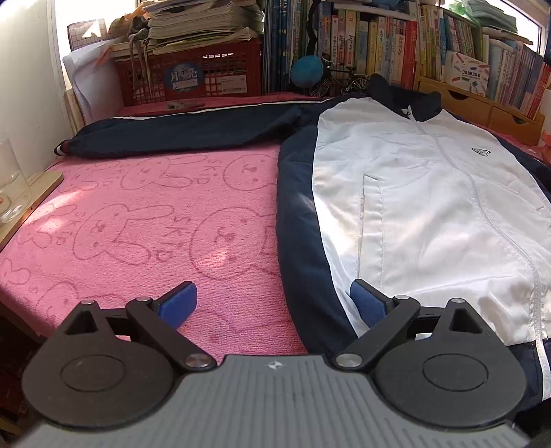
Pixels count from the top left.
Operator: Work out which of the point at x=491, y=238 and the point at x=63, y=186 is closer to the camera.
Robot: Going with the point at x=491, y=238.
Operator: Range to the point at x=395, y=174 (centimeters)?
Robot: Its depth is about 23.5 centimetres.
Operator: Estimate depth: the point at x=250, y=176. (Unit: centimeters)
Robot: It's roughly 25.8 centimetres from the lens.
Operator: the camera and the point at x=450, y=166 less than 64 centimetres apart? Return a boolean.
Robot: true
